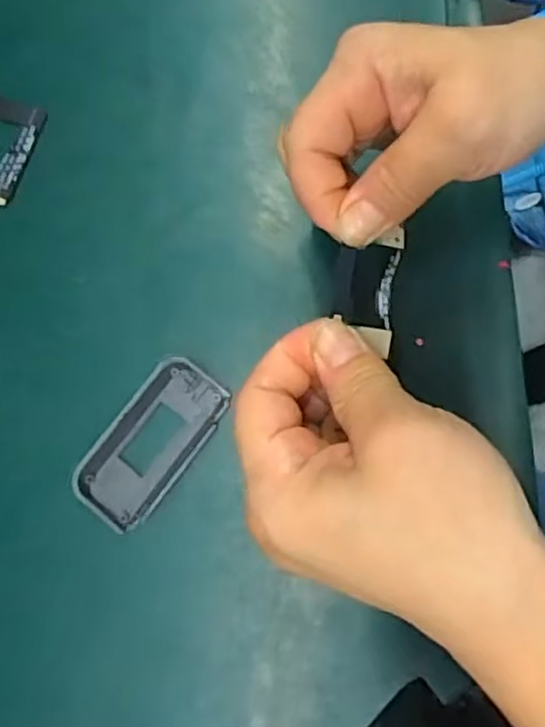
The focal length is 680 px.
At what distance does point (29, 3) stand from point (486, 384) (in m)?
0.32

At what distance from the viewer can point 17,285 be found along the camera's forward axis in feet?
1.11

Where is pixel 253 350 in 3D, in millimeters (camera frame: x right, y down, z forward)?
(-9, -8, 329)

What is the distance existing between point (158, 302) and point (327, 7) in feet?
0.61

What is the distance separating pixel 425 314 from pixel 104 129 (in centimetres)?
19.3

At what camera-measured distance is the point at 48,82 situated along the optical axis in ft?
1.15

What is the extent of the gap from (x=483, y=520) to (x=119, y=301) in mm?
212

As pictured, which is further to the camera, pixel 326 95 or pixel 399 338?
pixel 399 338

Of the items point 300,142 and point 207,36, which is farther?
point 207,36

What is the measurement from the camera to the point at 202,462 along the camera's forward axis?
0.32m

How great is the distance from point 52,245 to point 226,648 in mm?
203

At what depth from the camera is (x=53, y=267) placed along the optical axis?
342mm

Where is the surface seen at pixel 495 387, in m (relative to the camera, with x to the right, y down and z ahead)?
(0.105, 0.009, 0.321)

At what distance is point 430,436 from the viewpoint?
203mm

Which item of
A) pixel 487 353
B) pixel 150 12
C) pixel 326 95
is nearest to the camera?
pixel 326 95

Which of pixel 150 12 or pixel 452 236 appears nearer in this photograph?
pixel 452 236

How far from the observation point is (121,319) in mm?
341

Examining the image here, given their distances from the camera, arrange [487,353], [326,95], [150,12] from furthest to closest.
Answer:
[150,12], [487,353], [326,95]

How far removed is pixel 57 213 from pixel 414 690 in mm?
261

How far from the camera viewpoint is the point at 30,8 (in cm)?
35.4

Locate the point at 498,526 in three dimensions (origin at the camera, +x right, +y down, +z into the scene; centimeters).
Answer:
(6.4, 4.4, 19.9)

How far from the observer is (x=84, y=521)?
1.062 ft

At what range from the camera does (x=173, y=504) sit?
0.32m
